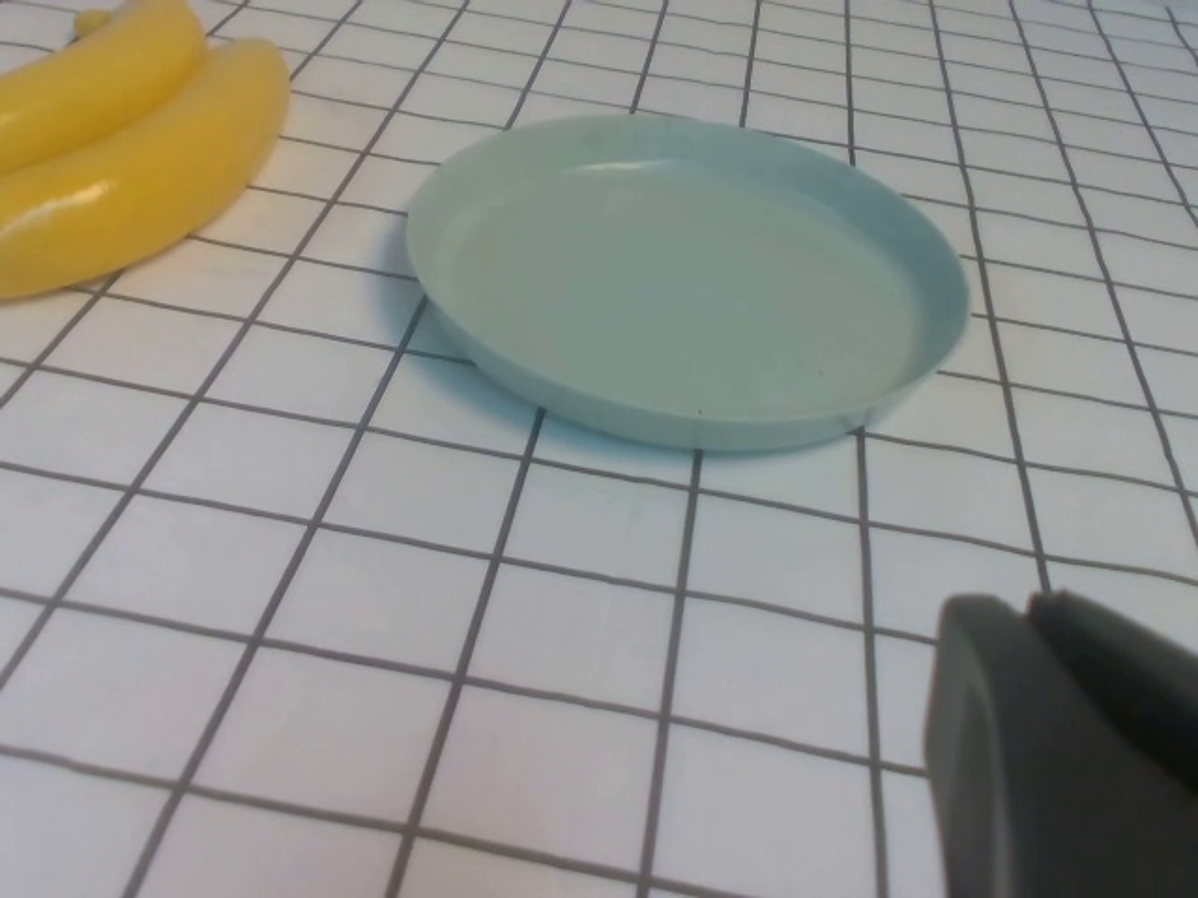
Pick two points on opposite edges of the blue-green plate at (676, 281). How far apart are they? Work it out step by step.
Actual size ≈ 18.7 cm
Edges: (409, 242), (964, 326)
Apparent size = √((964 − 409)² + (326 − 242)²) = 561 px
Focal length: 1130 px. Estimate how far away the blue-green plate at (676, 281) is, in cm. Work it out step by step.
Depth = focal length × actual size ÷ apparent size = 1130 × 18.7 ÷ 561 = 37.7 cm
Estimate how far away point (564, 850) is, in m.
0.242
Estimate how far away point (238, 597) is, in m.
0.289
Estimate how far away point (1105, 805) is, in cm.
6.9
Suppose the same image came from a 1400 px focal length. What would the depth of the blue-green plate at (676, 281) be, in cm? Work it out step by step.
Depth = focal length × actual size ÷ apparent size = 1400 × 18.7 ÷ 561 = 46.7 cm
